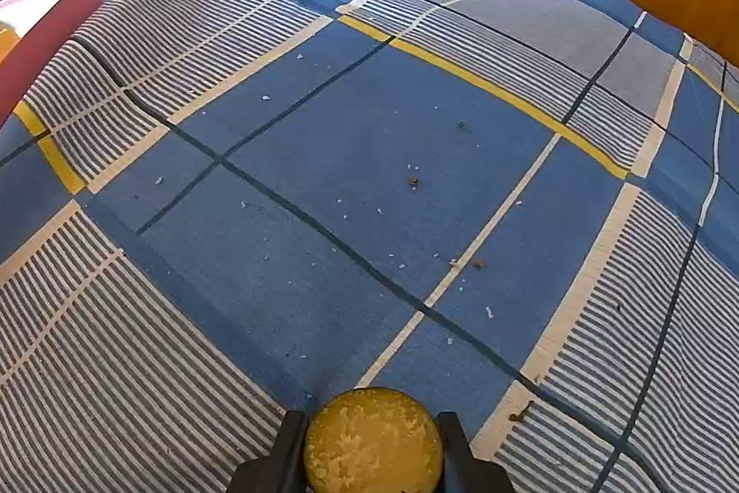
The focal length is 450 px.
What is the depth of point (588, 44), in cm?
20.9
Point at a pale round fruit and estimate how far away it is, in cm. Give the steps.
Pixel: (372, 456)
Edges: (304, 454), (442, 454)
Span in pixels = 442 - 304 = 138 px
Real span ≈ 3.3 cm
Depth = focal length × real span / span in pixels = 450 × 3.3 / 138 = 10.8 cm
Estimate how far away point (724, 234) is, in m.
0.16
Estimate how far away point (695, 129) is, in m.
0.19
